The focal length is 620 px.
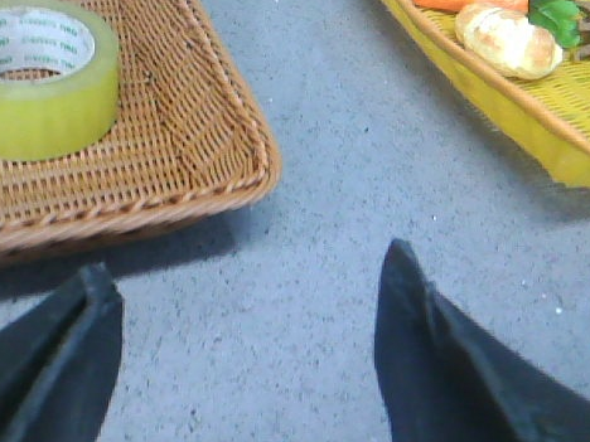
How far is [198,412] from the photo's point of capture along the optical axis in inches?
12.12

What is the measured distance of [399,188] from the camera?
439 mm

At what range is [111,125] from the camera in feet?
1.32

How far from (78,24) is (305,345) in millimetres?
249

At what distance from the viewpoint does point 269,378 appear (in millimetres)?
327

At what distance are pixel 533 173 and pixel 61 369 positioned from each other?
1.476ft

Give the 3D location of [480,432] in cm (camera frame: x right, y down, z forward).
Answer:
(2.3, 2.6, 8.1)

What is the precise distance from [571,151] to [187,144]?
0.24m

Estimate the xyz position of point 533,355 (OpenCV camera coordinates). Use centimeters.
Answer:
(13.6, 7.6, 37.0)

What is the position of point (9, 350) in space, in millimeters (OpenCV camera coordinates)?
(-37, 17, 81)

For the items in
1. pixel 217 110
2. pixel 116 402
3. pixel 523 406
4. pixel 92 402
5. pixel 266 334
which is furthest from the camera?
pixel 217 110

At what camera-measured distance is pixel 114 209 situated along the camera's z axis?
29.2 centimetres

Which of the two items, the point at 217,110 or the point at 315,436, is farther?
the point at 217,110

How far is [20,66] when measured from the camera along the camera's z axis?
16.40 inches

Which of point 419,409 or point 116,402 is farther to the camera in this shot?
point 116,402

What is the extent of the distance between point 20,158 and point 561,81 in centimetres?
45.5

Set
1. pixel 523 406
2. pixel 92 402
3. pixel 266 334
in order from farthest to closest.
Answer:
1. pixel 266 334
2. pixel 92 402
3. pixel 523 406

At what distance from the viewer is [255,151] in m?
0.34

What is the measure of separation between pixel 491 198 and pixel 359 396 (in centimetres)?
19.2

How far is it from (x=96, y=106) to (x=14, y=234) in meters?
0.12

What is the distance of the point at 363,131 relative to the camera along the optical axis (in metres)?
0.47

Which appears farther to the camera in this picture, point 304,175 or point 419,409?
point 304,175

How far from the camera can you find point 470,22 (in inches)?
20.93
